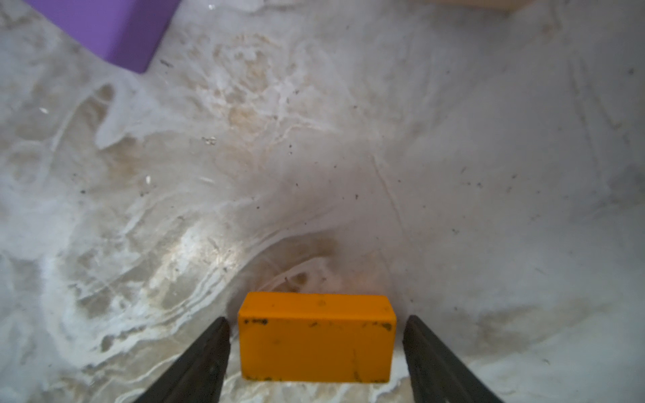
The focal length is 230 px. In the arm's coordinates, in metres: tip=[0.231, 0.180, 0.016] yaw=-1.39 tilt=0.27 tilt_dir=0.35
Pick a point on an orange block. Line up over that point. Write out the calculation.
Orange block: pixel (314, 338)
Where the gripper would land: (315, 329)
Gap right in the picture ~ 0.000 m
Gap up in the picture ~ 0.005 m, after correcting for the viewing angle (in raw pixels, the point is below the landing spot)
Picture right, in the arm's axes = (cos(yaw), sin(yaw)) = (cos(-1.39), sin(-1.39)) = (0.180, -0.984)
Picture up, in the arm's axes = (-sin(yaw), cos(yaw)) = (0.984, 0.180)
Move = gap right * picture right + gap up * picture up = 0.000 * (0.180, -0.984) + 0.005 * (0.984, 0.180) = (0.005, 0.001) m
Target = tip + move = (0.231, 0.180) + (0.005, 0.001) = (0.236, 0.181) m
Distance to move = sqrt(0.005**2 + 0.001**2) = 0.005 m
Lined up already (within 0.02 m)? 0.005 < 0.02, so yes
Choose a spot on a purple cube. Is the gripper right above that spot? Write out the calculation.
Purple cube: pixel (119, 28)
Where the gripper would land: (315, 329)
Gap right in the picture ~ -0.053 m
Gap up in the picture ~ 0.099 m
Picture right, in the arm's axes = (cos(yaw), sin(yaw)) = (cos(-1.39), sin(-1.39)) = (0.180, -0.984)
Picture up, in the arm's axes = (-sin(yaw), cos(yaw)) = (0.984, 0.180)
Move = gap right * picture right + gap up * picture up = -0.053 * (0.180, -0.984) + 0.099 * (0.984, 0.180) = (0.088, 0.070) m
Target = tip + move = (0.231, 0.180) + (0.088, 0.070) = (0.319, 0.250) m
Distance to move = sqrt(0.088**2 + 0.070**2) = 0.112 m
Lined up (within 0.02 m)? 0.112 >= 0.02, so no
